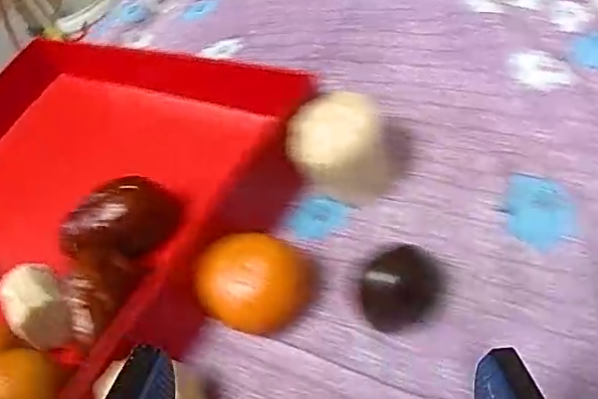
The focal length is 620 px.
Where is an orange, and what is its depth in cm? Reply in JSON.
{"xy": [251, 282], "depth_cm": 19.4}
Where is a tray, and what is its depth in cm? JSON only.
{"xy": [171, 91], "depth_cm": 31.4}
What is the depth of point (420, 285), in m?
0.178
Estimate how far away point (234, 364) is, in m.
0.204
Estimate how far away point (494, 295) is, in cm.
18.2
